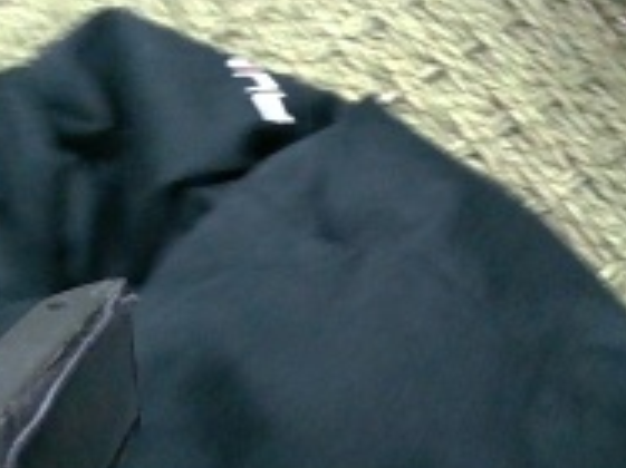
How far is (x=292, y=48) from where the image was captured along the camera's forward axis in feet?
0.705

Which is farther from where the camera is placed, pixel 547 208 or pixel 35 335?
pixel 547 208

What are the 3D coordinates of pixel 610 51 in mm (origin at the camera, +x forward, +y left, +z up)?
(208, -86, 52)

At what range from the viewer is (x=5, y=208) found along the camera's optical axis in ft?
0.601

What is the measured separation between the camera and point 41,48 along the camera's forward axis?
0.720 feet

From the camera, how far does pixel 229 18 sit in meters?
0.219

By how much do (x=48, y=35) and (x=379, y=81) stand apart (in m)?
0.099

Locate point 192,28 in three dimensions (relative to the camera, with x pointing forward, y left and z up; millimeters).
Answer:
(219, 35, 60)

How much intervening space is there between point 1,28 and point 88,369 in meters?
0.171

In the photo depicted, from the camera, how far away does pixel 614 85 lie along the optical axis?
0.205 meters

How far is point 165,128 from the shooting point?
0.618 feet

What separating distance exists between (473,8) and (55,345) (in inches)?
6.81

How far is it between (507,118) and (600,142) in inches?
1.05

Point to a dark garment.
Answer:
[333, 372]

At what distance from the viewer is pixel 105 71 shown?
19.5 centimetres

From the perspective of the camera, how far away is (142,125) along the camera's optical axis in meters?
0.189

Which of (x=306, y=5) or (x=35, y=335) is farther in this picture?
(x=306, y=5)
